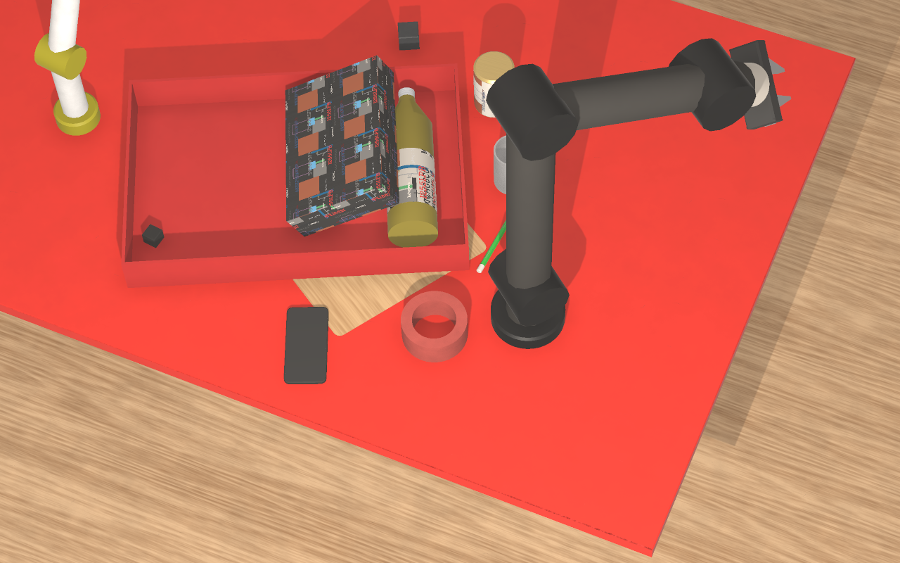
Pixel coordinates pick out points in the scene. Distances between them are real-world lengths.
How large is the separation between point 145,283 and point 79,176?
0.278 meters

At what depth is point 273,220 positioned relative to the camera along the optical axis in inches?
146.37

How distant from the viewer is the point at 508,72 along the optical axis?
10.104ft

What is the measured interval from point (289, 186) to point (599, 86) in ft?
2.543

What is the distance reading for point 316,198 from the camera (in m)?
3.642

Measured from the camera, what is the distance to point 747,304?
360.8cm

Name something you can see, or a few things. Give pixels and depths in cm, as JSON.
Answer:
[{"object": "cube", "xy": [152, 236], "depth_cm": 367.4}, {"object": "box", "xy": [341, 146], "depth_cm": 367.0}]

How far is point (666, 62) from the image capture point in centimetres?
389.0

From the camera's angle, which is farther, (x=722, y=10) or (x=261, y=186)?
(x=722, y=10)

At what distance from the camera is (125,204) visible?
3656mm

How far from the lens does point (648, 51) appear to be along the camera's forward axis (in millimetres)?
3905

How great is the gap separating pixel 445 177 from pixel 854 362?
102.9cm

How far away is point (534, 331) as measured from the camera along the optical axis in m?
3.547

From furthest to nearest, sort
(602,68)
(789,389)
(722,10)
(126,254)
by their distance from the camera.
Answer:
(722,10), (789,389), (602,68), (126,254)

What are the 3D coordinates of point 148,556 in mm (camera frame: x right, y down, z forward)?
(-586, 534, 4053)

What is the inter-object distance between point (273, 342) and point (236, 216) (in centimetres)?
27.1

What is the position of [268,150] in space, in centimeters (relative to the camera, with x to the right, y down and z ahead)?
(-33.0, -23.8, 379.9)

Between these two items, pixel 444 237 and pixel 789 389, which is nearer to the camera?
pixel 444 237
